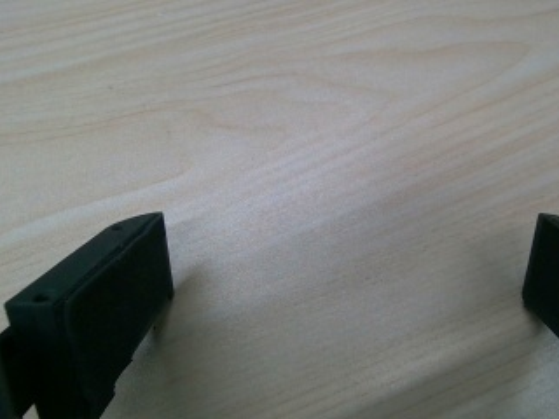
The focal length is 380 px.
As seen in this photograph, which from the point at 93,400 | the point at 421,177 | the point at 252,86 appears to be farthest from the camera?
the point at 252,86

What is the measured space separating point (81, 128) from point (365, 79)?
0.318ft

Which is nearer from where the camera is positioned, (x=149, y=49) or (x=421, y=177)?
(x=421, y=177)

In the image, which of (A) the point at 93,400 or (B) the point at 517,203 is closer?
(A) the point at 93,400

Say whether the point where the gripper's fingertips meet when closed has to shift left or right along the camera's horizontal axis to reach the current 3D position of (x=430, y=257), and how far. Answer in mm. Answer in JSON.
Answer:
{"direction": "right", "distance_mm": 21}

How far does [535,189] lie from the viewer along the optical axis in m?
0.104

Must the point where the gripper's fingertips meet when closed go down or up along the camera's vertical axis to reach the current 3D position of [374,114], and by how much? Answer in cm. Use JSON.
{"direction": "up", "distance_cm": 3.9}

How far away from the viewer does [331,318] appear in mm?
95

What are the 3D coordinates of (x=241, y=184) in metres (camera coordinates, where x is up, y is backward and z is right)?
(0.008, -0.115, -0.011)

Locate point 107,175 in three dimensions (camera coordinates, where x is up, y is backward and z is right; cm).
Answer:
(1.0, -12.1, -5.2)

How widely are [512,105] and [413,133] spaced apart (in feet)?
0.118

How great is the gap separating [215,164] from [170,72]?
4.5 cm

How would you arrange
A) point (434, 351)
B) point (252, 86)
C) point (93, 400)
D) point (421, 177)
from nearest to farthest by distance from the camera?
point (93, 400)
point (434, 351)
point (421, 177)
point (252, 86)

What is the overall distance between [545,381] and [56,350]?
0.328ft

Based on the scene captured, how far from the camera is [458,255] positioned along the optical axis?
0.322ft

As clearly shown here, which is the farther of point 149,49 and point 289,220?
point 149,49

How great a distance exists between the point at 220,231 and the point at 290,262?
0.072 ft

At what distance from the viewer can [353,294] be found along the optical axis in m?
0.097

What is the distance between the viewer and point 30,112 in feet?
0.447

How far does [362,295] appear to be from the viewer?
9.6 centimetres

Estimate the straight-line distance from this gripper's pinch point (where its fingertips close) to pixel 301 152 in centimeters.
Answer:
2.9

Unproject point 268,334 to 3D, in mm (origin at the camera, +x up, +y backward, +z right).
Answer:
(-31, -95, -3)

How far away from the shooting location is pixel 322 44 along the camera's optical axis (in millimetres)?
139

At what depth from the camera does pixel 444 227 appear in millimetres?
102

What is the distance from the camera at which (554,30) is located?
132 millimetres

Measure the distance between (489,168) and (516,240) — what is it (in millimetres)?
23

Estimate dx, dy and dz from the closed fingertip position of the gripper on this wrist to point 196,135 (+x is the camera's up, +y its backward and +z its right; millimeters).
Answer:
(31, -13, -46)
